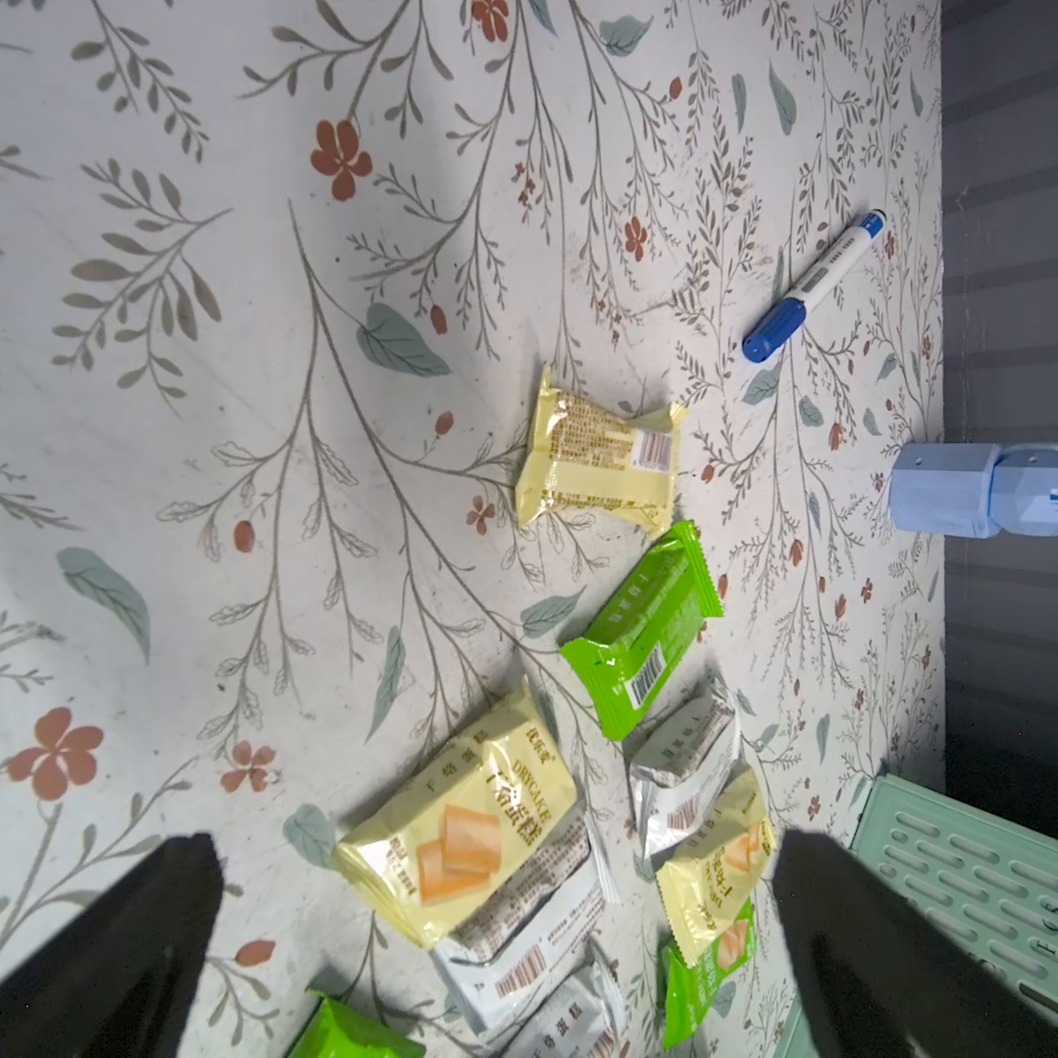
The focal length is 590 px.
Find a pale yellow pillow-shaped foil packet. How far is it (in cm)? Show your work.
Position in the image: (468, 817)
Endpoints: (423, 767), (518, 868)
Apparent size = sqrt((518 - 423)^2 + (868 - 767)^2) = 139 px
Real size: about 4.8 cm
Distance from the camera = focal length * real size / apparent size = 590 * 4.8 / 139 = 20.4 cm
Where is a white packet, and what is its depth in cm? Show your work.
Position in the image: (674, 784)
Endpoints: (637, 826), (734, 710)
Apparent size = sqrt((734 - 637)^2 + (826 - 710)^2) = 151 px
Real size: about 7.1 cm
Distance from the camera = focal length * real size / apparent size = 590 * 7.1 / 151 = 27.7 cm
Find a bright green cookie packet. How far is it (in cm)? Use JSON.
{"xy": [333, 1016], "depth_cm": 18.2}
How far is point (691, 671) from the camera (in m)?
0.30
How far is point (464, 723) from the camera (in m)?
0.22
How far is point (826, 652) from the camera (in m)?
0.39
